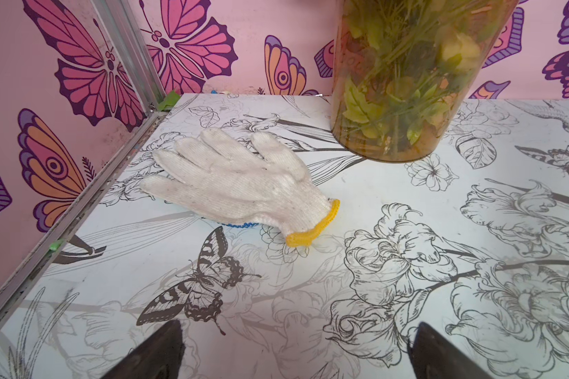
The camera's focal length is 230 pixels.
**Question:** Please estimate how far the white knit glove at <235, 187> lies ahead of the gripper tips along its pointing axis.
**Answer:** 16 centimeters

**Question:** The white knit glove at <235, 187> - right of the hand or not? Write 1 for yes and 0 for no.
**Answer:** 0

